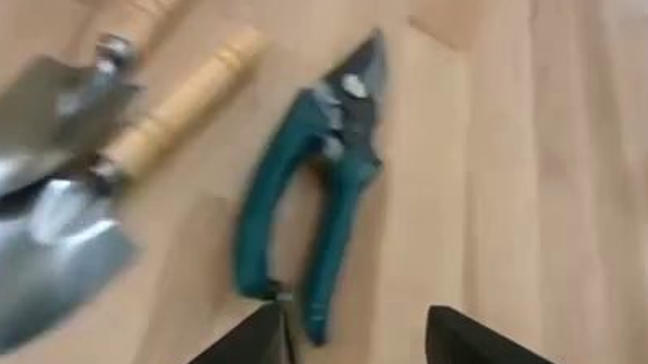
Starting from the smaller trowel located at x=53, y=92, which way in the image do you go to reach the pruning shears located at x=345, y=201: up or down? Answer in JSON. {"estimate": "down"}
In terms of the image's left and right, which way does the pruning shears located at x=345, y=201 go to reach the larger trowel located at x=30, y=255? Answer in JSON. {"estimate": "left"}
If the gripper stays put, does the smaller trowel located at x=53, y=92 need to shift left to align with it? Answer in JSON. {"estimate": false}
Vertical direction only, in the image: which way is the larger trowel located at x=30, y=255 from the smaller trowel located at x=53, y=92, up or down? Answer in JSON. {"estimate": "down"}
